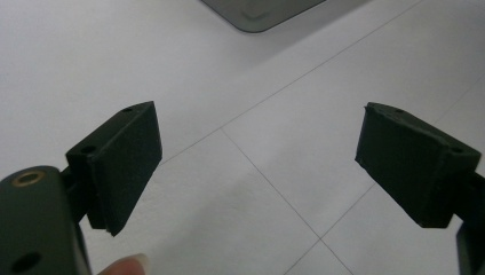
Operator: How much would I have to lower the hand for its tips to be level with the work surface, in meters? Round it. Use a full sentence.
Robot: To bring its tips level with the work surface, the hand must descend 0.05 metres.
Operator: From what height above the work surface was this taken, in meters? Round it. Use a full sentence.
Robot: The lens's height over the work surface is 0.14 metres.
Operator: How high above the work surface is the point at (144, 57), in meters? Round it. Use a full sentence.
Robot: Measured up from the work surface, the point at (144, 57) is at 0.00 metres.
